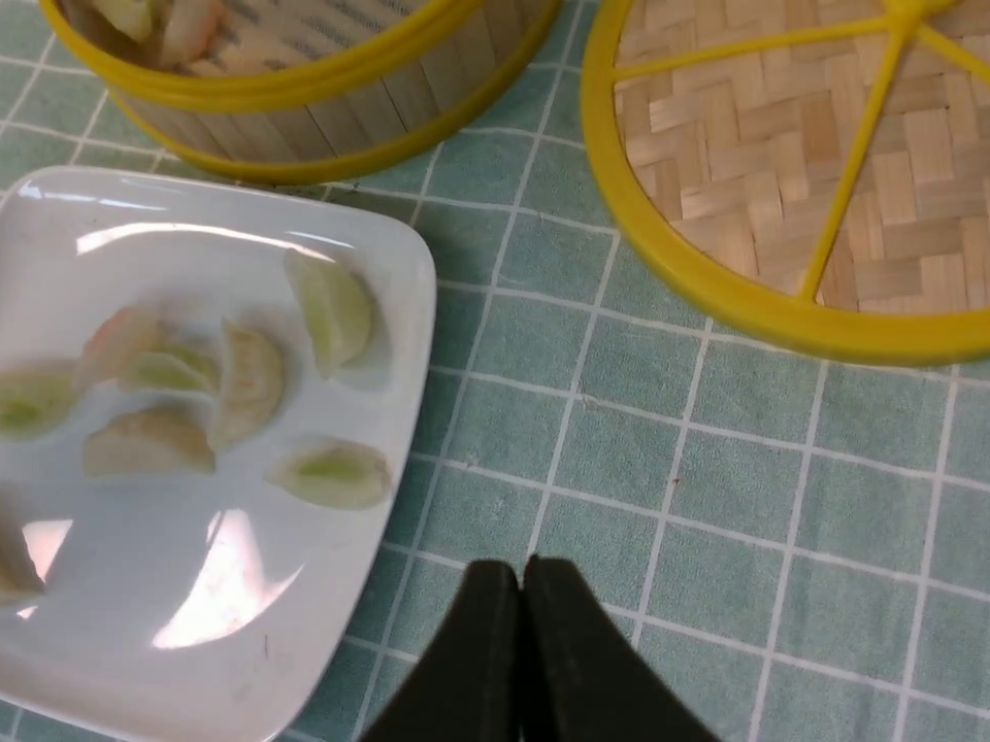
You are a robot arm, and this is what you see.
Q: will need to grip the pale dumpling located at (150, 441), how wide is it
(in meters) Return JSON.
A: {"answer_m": 0.03}
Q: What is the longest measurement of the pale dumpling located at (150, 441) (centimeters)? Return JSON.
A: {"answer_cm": 5}
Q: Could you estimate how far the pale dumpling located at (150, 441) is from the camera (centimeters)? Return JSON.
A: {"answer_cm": 40}
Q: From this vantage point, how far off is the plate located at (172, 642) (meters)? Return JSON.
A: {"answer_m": 0.39}
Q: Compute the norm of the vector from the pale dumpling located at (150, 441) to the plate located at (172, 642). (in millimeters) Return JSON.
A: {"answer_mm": 85}
